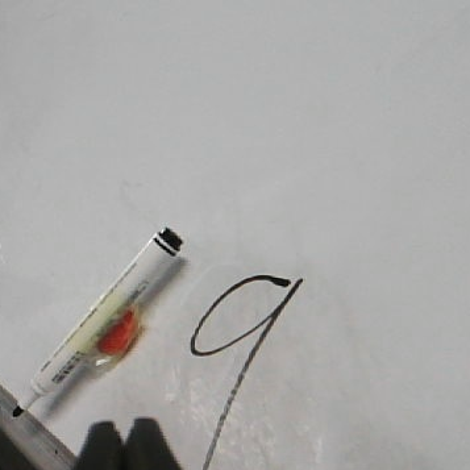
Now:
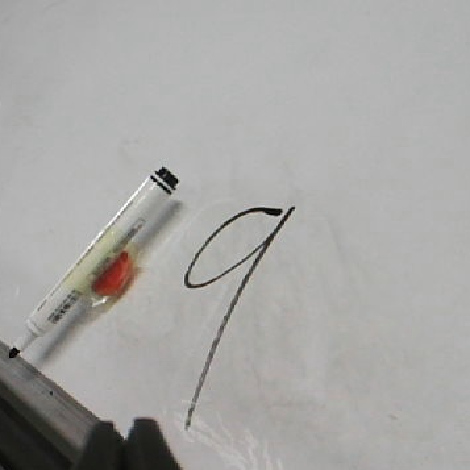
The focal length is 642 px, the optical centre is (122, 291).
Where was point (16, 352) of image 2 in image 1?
[20, 411]
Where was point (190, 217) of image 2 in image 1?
[195, 277]
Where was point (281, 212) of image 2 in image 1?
[288, 283]
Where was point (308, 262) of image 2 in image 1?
[317, 342]
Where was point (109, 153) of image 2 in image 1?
[111, 195]
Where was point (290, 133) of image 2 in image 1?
[297, 197]
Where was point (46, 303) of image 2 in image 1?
[50, 364]
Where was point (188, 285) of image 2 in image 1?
[194, 351]
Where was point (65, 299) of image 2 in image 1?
[68, 361]
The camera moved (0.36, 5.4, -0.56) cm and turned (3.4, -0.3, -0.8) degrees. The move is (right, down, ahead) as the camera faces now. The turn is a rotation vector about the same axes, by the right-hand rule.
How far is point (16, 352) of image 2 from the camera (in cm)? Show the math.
In image 1: (20, 411)
Lens distortion: small
With the camera's turn undone = (20, 411) rotated by (-3.4, 0.3, 0.8) degrees = (20, 449)
Shift in y = 449 − 352 = 97 px
Pixels from centre = 449 − 291 = 158 px
Depth = (focal length × move down − pixels from centre × move ahead) ÷ shift = (642 × 5.4 − 158 × (-0.56)) ÷ 97 = (3466.8 − (-88.48)) ÷ 97 = 3555.28 ÷ 97 = 36.7 cm
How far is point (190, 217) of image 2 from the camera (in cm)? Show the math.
In image 1: (195, 277)
Lens distortion: small
With the camera's turn undone = (195, 277) rotated by (-3.4, 0.3, 0.8) degrees = (198, 316)
Shift in y = 316 − 217 = 99 px
Pixels from centre = 316 − 291 = 25 px
Depth = (focal length × move down − pixels from centre × move ahead) ÷ shift = (642 × 5.4 − 25 × (-0.56)) ÷ 99 = (3466.8 − (-14)) ÷ 99 = 3480.8 ÷ 99 = 35.2 cm
